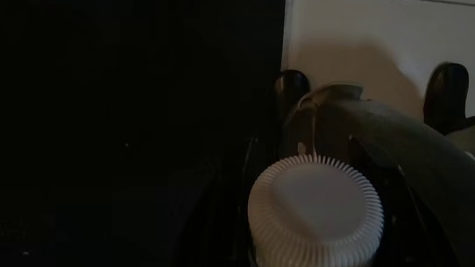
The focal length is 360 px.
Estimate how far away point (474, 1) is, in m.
0.566
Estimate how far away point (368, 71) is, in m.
0.578
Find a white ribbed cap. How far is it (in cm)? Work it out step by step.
Pixel: (315, 211)
Edge pixels: (250, 226), (382, 226)
Span in the image = 382 - 250 = 132 px
Real span ≈ 2.6 cm
Depth = focal length · real span / span in the image = 360 · 2.6 / 132 = 7.1 cm
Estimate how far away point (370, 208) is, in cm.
7.3
